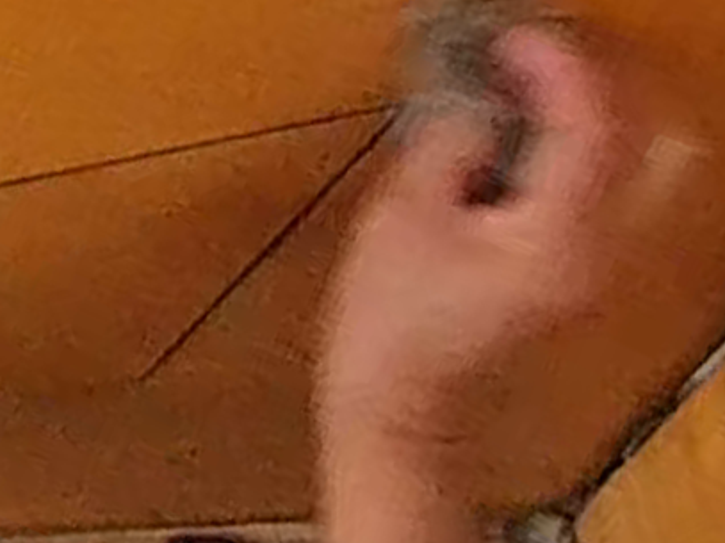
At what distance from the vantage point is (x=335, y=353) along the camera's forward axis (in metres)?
0.421

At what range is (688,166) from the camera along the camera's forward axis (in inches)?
15.37

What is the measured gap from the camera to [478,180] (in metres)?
0.403

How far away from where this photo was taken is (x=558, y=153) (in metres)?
0.393

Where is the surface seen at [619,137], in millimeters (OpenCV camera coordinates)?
(68, -37, 389)

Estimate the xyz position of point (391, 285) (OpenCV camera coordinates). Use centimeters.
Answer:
(0.7, 0.4, 41.3)

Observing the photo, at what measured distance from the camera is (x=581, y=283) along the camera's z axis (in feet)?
1.311

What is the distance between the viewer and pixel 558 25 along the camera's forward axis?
15.39 inches

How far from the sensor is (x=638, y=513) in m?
0.720

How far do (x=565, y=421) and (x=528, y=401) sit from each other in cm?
2.3

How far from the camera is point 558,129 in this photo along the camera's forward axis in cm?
39.2

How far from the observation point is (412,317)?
410mm

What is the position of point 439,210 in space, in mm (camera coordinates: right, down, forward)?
(21, -18, 406)
